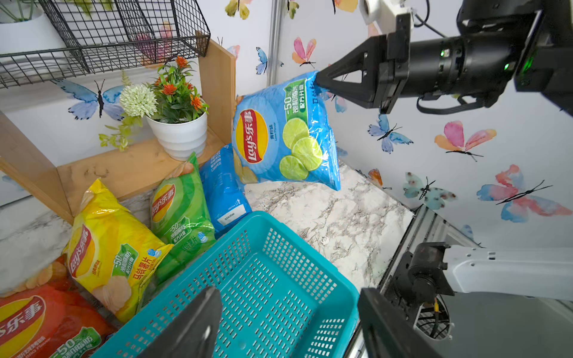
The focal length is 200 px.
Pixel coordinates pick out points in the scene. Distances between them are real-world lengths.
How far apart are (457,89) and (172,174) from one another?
0.490m

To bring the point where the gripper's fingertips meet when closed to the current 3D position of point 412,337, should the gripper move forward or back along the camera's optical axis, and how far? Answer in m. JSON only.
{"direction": "back", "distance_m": 0.031}

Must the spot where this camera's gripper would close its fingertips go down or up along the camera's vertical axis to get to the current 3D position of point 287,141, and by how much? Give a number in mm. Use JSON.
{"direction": "up", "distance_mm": 102}

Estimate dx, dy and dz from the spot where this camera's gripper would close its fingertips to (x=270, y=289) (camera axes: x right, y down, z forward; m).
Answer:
(-0.041, 0.165, 0.337)

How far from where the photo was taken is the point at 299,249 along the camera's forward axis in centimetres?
39.8

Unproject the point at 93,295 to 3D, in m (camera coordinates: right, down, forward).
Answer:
(-0.324, 0.174, 0.332)

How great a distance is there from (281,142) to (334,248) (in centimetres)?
35.1

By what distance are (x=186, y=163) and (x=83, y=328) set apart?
0.966 feet

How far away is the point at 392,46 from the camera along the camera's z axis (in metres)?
0.194

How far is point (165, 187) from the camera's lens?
0.428 m

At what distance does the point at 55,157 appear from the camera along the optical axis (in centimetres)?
47.7

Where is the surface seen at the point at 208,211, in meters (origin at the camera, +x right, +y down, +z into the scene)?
(-0.168, 0.056, 0.416)

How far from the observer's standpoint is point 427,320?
442 millimetres

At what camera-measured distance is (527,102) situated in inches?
17.06

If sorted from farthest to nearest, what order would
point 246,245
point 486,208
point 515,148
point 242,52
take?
point 242,52 > point 486,208 > point 515,148 > point 246,245

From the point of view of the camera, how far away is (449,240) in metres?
0.609

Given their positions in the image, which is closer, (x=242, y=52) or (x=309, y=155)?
(x=309, y=155)

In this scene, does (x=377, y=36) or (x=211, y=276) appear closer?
(x=377, y=36)

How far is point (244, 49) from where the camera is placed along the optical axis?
69.1 cm

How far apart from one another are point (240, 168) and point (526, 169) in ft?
2.182

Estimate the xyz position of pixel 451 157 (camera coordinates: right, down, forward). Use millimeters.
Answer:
(463, -66, 570)

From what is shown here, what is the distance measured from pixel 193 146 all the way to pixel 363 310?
484mm

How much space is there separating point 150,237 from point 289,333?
30.4cm

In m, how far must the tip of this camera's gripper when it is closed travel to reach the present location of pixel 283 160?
0.200

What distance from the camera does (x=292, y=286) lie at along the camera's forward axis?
0.442 m

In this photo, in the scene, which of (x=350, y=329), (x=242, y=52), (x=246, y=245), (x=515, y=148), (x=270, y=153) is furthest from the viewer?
(x=242, y=52)
